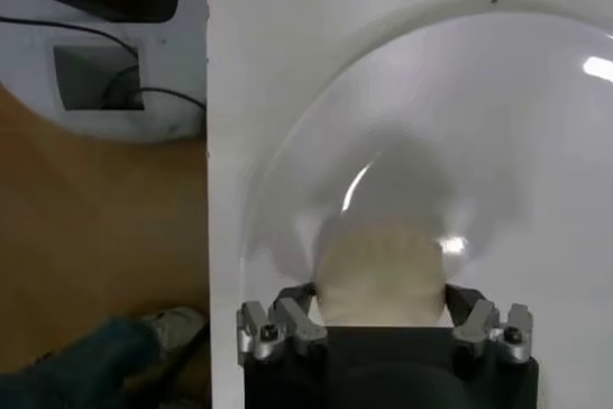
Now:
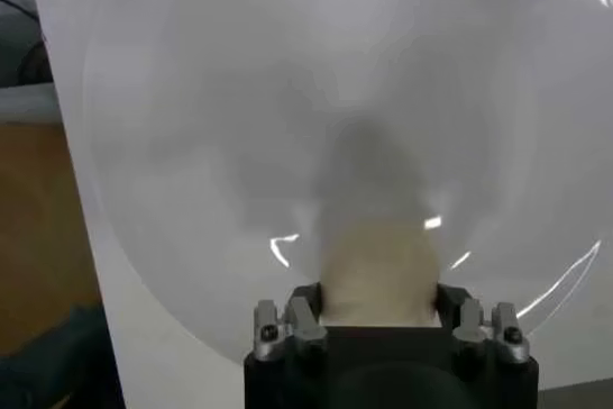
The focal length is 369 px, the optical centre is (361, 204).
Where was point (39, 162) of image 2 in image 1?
[102, 173]
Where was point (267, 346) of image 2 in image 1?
on the gripper
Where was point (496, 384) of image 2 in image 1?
on the gripper
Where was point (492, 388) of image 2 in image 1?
on the gripper
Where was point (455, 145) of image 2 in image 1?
[569, 297]
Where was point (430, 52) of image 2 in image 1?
[559, 209]
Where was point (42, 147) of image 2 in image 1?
[107, 160]
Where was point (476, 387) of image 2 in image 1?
on the gripper
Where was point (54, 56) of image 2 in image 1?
[213, 168]
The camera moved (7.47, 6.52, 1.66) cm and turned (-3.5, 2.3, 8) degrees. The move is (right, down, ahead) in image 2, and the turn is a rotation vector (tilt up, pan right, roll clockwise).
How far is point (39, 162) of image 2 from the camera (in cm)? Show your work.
Match in image 1: (102, 173)
Lens distortion: small
With the camera's turn undone = (102, 173) rotated by (3.5, -2.3, -8) degrees = (75, 188)
Disparity in x = 75 - 39 = 36 px
Pixels from centre = 75 - 361 = -286 px
Depth = (focal length * move right - pixels from centre * move ahead) / disparity = (369 * 7.47 - (-286) * 1.66) / 36 = (2756.43 - (-474.76)) / 36 = 3231.19 / 36 = 89.8 cm
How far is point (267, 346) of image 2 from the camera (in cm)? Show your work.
Match in image 1: it moves with the camera, so can't triangulate
Depth by eye: about 14.2 cm
